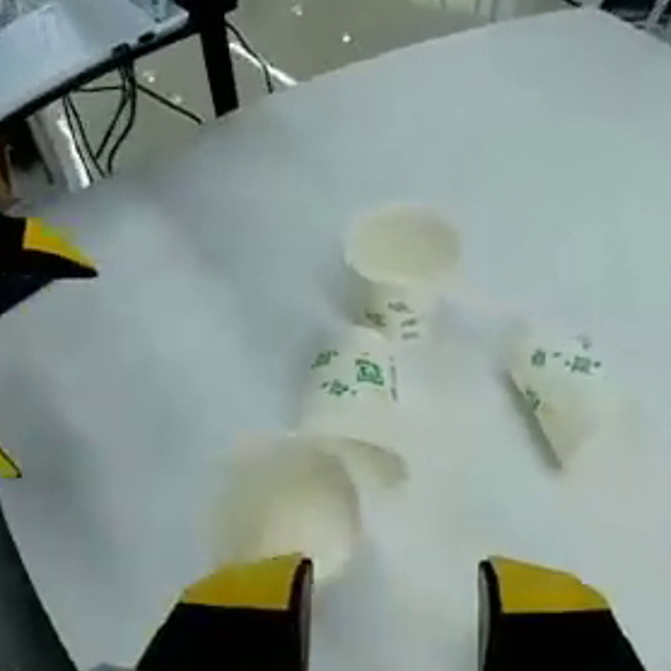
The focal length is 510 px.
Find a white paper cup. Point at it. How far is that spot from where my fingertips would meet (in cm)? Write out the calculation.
Where the fingertips would meet: pixel (434, 518), depth ≈ 12.8 cm
White paper cup: pixel (401, 249), depth ≈ 31.7 cm
Ahead = object depth - fingertip depth = 31.7 - 12.8 = 18.9 cm
Right of the fingertips ≈ -0.5 cm
Down from the fingertips ≈ -9.5 cm
Straight-line distance = √(ahead² + right² + down²) = √(18.9² + (-0.5)² + (-9.5)²) = 21.2 cm
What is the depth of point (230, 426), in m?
0.32
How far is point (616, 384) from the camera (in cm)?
28.0
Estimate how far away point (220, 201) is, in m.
0.45
